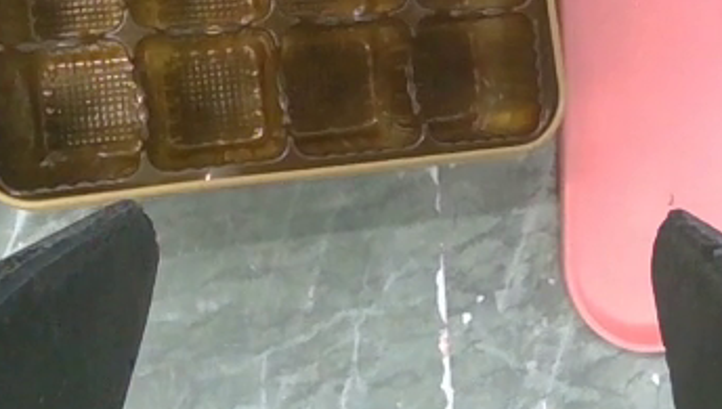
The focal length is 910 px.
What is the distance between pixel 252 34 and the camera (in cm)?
31.5

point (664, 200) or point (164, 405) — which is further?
point (664, 200)

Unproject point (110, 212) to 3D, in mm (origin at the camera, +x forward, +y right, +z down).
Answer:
(138, -37, 1)

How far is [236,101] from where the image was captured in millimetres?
320

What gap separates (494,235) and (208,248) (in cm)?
10.5

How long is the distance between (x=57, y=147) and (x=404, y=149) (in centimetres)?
11.7

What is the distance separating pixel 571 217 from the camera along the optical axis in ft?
1.119

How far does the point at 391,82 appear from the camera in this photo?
0.323 m

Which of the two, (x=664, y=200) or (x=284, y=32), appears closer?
(x=284, y=32)

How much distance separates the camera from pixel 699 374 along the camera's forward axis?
120mm

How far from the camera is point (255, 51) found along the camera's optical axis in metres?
0.318

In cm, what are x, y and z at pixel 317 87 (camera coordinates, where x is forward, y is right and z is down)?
(32.3, -1.5, -4.2)

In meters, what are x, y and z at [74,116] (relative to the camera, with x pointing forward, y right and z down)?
(0.312, -0.096, -0.030)

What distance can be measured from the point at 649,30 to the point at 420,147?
4.93 inches

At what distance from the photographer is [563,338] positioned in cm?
35.0

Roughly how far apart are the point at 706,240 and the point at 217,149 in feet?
0.725

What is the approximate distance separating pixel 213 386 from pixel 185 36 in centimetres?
12.3

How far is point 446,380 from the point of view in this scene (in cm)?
34.3

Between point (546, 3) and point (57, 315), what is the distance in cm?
21.4

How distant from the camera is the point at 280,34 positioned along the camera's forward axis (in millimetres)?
314
